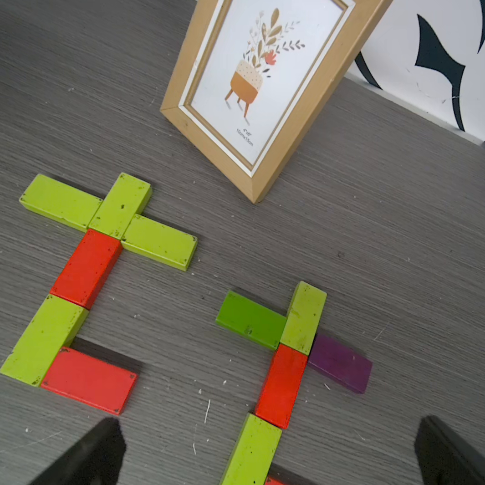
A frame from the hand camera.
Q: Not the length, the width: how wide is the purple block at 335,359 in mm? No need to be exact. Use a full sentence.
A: The purple block at 335,359 has a width of 30 millimetres.
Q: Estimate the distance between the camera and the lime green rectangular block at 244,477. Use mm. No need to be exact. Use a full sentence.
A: The camera sees the lime green rectangular block at 244,477 at a depth of 231 millimetres.
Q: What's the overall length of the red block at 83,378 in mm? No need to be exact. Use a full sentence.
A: Lengthwise, the red block at 83,378 comes in at around 61 millimetres.
